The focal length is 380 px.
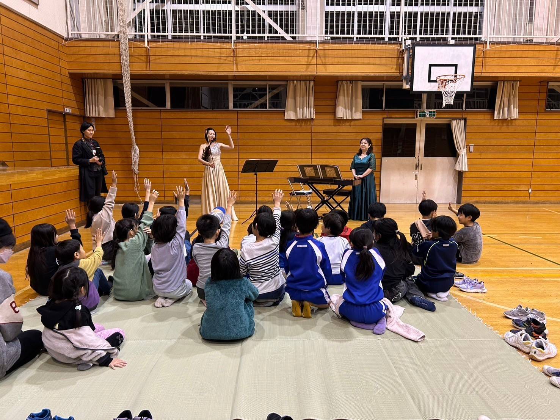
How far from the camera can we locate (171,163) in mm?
8914

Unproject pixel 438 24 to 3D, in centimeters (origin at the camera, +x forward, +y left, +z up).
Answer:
(809, -334, 389)

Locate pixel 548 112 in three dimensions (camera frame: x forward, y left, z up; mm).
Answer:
(8914, -6224, 2252)

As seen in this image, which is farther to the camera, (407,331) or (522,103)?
(522,103)

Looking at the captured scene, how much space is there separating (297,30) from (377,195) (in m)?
4.14

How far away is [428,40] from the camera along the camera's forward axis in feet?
27.0

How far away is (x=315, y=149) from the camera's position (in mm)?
8977

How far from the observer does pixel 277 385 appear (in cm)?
218

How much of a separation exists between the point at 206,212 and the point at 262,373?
4.52 metres

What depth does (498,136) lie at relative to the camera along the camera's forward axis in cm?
898

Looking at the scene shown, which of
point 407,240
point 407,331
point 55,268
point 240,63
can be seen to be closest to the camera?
point 407,331

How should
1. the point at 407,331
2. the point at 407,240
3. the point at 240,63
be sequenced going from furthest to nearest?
the point at 240,63
the point at 407,240
the point at 407,331

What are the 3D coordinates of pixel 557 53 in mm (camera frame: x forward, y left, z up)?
(7707, -5548, 3131)

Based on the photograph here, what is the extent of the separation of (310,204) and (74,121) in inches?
209

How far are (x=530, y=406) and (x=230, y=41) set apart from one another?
24.6 feet

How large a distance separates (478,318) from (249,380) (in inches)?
76.4

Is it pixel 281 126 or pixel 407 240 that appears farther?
pixel 281 126

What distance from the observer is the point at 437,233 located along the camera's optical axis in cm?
343

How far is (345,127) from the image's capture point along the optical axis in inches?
351

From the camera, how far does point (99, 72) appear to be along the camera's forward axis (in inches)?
299

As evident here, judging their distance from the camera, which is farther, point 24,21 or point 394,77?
point 394,77

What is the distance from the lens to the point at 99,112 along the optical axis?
27.8ft

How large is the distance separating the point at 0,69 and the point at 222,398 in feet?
20.0
